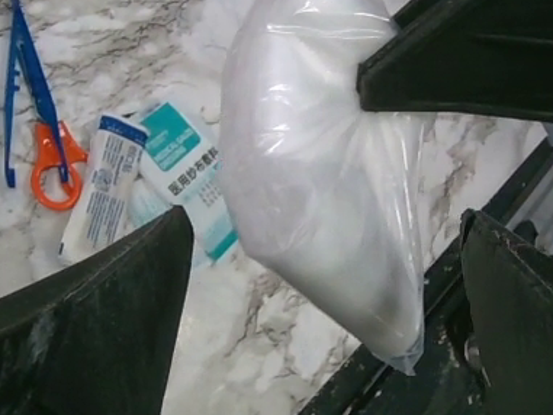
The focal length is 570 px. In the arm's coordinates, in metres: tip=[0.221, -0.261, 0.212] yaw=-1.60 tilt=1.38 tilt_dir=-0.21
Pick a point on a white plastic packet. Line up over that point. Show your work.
White plastic packet: at (318, 176)
Spot straight below the gripper: (322, 225)
Error right in the image ≈ -0.013 m
Error up in the image ≈ 0.007 m
Image right, in the arm's axes = (cos(yaw), sin(yaw)) = (cos(-1.60), sin(-1.60)) = (-0.029, -1.000)
Image up, in the arm's axes = (-sin(yaw), cos(yaw)) = (1.000, -0.029)
Move = error right × image right + error up × image up = -0.013 × (-0.029, -1.000) + 0.007 × (1.000, -0.029) = (0.007, 0.013) m
Goal = tip + move = (0.221, -0.261) + (0.007, 0.013) = (0.228, -0.248) m
Length of the move = √(0.007² + 0.013²) = 0.015 m
Already lined up (within 0.02 m)? 0.015 < 0.02, so yes
